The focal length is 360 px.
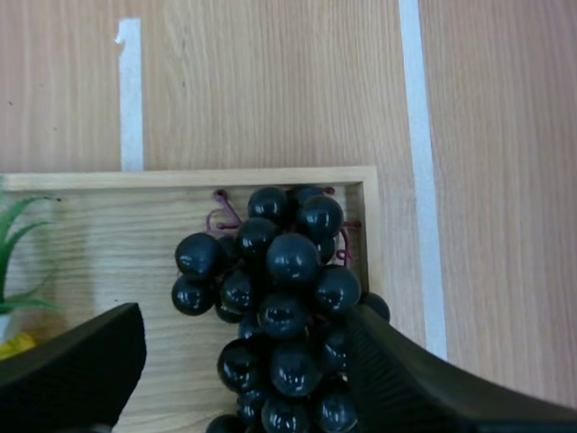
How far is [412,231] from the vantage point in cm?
20.8

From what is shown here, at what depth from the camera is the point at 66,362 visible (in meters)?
0.08

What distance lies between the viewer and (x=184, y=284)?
0.17 meters

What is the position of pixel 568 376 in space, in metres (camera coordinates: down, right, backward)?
(0.092, 0.161, -0.208)

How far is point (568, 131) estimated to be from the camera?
217mm

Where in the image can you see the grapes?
[284,301]

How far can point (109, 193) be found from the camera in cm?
19.0

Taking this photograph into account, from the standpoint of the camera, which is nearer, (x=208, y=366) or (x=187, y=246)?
(x=187, y=246)

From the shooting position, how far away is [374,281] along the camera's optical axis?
0.18m

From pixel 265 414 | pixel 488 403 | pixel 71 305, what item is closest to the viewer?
pixel 488 403

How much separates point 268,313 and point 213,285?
3.6 cm

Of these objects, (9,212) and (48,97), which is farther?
(48,97)

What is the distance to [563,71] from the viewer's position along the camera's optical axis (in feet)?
0.72

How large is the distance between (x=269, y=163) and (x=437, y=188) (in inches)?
3.88

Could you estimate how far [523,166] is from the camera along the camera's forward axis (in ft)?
0.70

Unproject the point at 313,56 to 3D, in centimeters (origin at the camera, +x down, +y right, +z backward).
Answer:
(-9.3, 1.4, -21.1)

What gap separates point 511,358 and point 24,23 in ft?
1.10

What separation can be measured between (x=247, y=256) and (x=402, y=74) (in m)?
0.14
